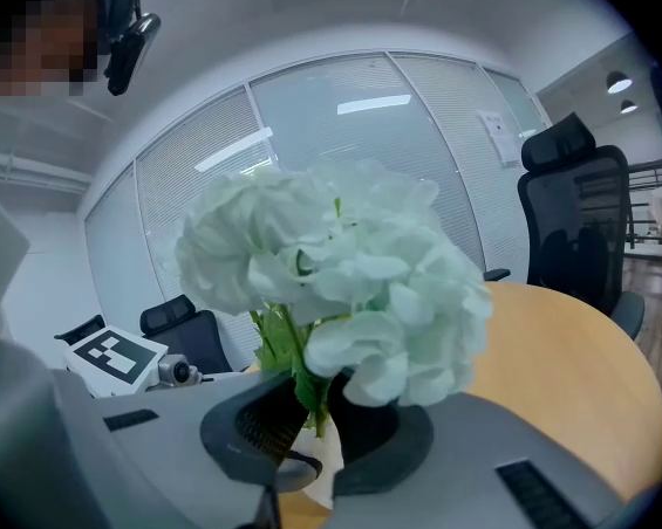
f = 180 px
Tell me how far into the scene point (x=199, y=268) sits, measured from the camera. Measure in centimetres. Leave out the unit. 7.6
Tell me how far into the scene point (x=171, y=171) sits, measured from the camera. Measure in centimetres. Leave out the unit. 88.1
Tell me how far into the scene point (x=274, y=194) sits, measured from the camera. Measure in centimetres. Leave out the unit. 7.5
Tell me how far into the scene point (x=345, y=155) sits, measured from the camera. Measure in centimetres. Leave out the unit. 92.6
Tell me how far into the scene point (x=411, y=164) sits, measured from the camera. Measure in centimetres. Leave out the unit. 94.3
